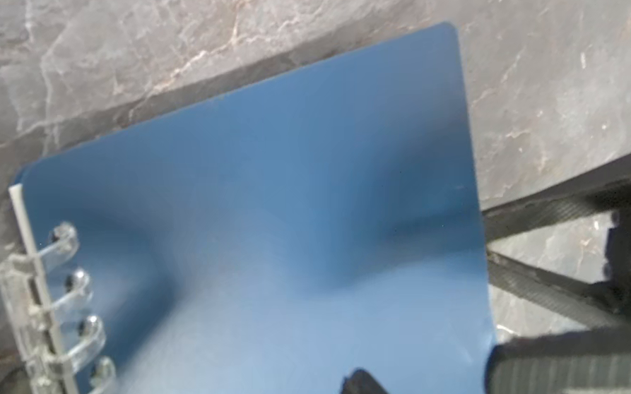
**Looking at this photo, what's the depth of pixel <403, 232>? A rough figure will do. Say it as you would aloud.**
seven inches

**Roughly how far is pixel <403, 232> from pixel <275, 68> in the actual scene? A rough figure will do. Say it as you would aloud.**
three inches

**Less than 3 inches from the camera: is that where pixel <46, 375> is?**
no

